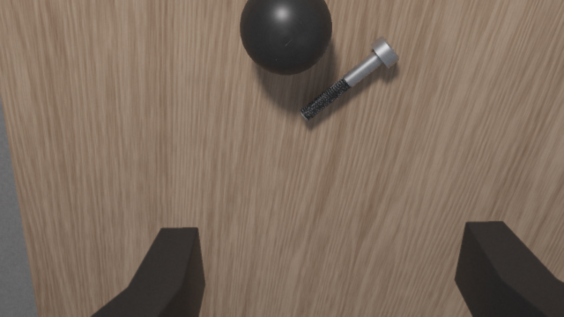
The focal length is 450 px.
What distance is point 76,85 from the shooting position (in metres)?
0.250

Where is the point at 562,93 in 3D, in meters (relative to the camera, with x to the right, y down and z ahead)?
(0.151, -0.035, 0.244)

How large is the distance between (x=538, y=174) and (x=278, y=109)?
15.8 centimetres

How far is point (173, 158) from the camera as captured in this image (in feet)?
0.883

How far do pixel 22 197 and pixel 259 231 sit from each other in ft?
0.495

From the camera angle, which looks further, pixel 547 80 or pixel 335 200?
pixel 335 200

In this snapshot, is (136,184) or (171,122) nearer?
(171,122)

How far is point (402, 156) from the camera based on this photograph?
0.867 ft

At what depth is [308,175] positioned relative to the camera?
0.893ft

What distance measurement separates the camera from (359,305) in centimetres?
32.1

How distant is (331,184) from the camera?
10.81 inches

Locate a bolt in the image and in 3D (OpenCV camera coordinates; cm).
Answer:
[352,77], at (3.6, -4.2, 23.1)

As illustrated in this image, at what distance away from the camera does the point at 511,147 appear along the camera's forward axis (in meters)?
0.260

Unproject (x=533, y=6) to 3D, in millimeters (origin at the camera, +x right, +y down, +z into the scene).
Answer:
(124, -75, 223)

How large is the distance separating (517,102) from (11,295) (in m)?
1.492

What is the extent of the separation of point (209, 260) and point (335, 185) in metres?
0.101

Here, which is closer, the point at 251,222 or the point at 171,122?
the point at 171,122

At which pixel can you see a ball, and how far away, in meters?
(285, 33), 0.191 meters

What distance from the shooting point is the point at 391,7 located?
0.225 meters
